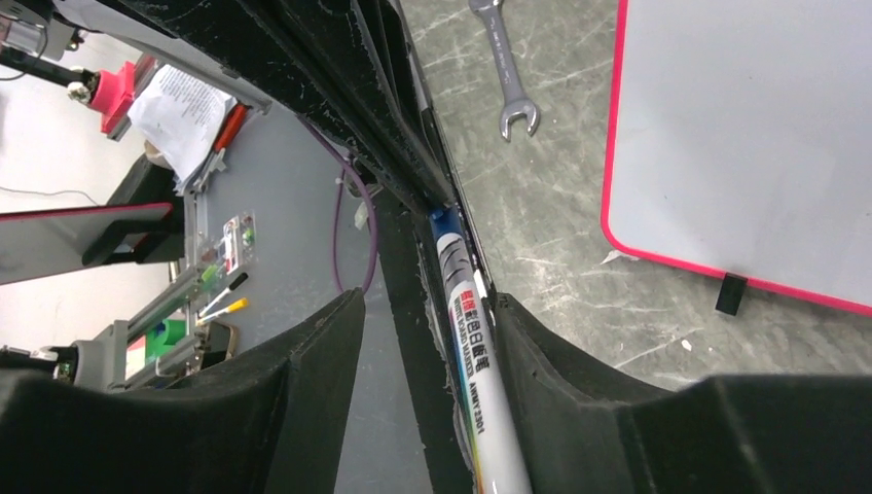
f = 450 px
The silver open-ended spanner lies roughly 35.7 cm from the fingertips.
With respect to the fingers, the whiteboard near (x=736, y=192) is located on the right.
Along the tool axis, the whiteboard near (x=736, y=192) sits beyond the tool tip by 12.6 cm.
